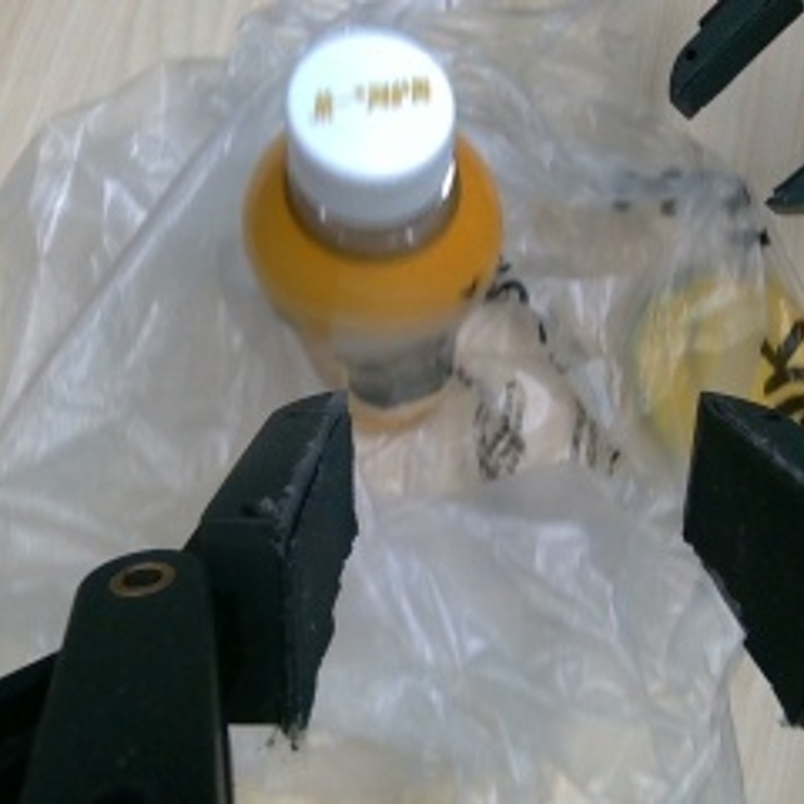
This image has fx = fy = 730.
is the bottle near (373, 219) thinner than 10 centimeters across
Yes
